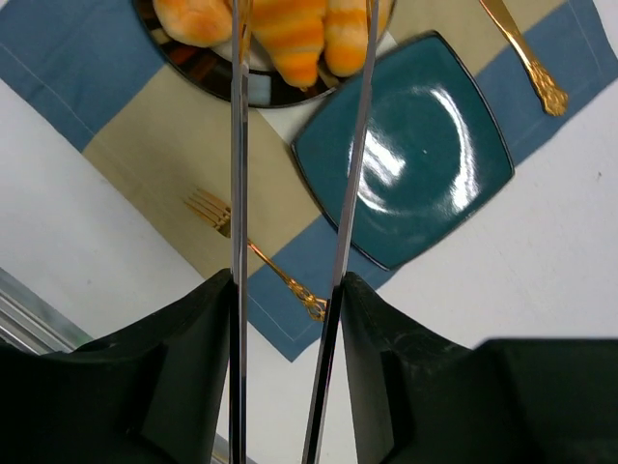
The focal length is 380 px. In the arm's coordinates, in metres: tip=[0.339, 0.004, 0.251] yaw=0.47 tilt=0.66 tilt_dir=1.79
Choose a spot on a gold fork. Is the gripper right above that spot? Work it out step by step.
Gold fork: at (210, 208)
Going straight down, the gripper lands at: (253, 195)
Error right in the image ≈ -0.042 m
Error up in the image ≈ -0.012 m
Image right, in the arm's axes = (cos(yaw), sin(yaw)) = (cos(0.47), sin(0.47)) = (0.892, 0.453)
Image up, in the arm's axes = (-sin(yaw), cos(yaw)) = (-0.453, 0.892)
Move = error right * image right + error up * image up = -0.042 * (0.892, 0.453) + (-0.012) * (-0.453, 0.892) = (-0.032, -0.030) m
Goal = tip + move = (0.339, 0.004) + (-0.032, -0.030) = (0.307, -0.026) m
Length of the move = sqrt((-0.032)^2 + (-0.030)^2) = 0.044 m
Lined up (within 0.02 m)? 0.044 >= 0.02, so no
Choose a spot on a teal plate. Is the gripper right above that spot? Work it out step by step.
Teal plate: at (436, 161)
Going straight down, the gripper lands at: (253, 195)
Error right in the image ≈ 0.179 m
Error up in the image ≈ 0.032 m
Image right, in the arm's axes = (cos(yaw), sin(yaw)) = (cos(0.47), sin(0.47)) = (0.892, 0.453)
Image up, in the arm's axes = (-sin(yaw), cos(yaw)) = (-0.453, 0.892)
Move = error right * image right + error up * image up = 0.179 * (0.892, 0.453) + 0.032 * (-0.453, 0.892) = (0.145, 0.110) m
Goal = tip + move = (0.339, 0.004) + (0.145, 0.110) = (0.484, 0.114) m
Length of the move = sqrt(0.145^2 + 0.110^2) = 0.182 m
Lined up (within 0.02 m)? 0.182 >= 0.02, so no
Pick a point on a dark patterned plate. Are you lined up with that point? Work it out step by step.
Dark patterned plate: at (205, 67)
Going straight down, the gripper lands at: (253, 195)
Error right in the image ≈ -0.039 m
Error up in the image ≈ 0.114 m
Image right, in the arm's axes = (cos(yaw), sin(yaw)) = (cos(0.47), sin(0.47)) = (0.892, 0.453)
Image up, in the arm's axes = (-sin(yaw), cos(yaw)) = (-0.453, 0.892)
Move = error right * image right + error up * image up = -0.039 * (0.892, 0.453) + 0.114 * (-0.453, 0.892) = (-0.086, 0.084) m
Goal = tip + move = (0.339, 0.004) + (-0.086, 0.084) = (0.253, 0.088) m
Length of the move = sqrt((-0.086)^2 + 0.084^2) = 0.120 m
Lined up (within 0.02 m)? 0.120 >= 0.02, so no
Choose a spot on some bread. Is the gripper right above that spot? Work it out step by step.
Bread: at (200, 23)
Going straight down, the gripper lands at: (253, 195)
Error right in the image ≈ -0.039 m
Error up in the image ≈ 0.140 m
Image right, in the arm's axes = (cos(yaw), sin(yaw)) = (cos(0.47), sin(0.47)) = (0.892, 0.453)
Image up, in the arm's axes = (-sin(yaw), cos(yaw)) = (-0.453, 0.892)
Move = error right * image right + error up * image up = -0.039 * (0.892, 0.453) + 0.140 * (-0.453, 0.892) = (-0.098, 0.107) m
Goal = tip + move = (0.339, 0.004) + (-0.098, 0.107) = (0.241, 0.111) m
Length of the move = sqrt((-0.098)^2 + 0.107^2) = 0.145 m
Lined up (within 0.02 m)? 0.145 >= 0.02, so no
